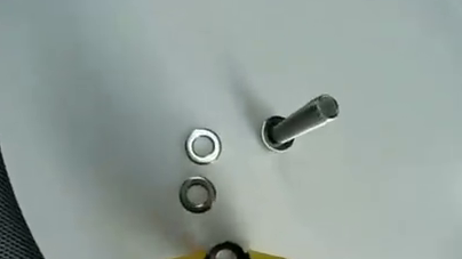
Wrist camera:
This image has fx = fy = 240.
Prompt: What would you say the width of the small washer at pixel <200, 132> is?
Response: 1.9 cm

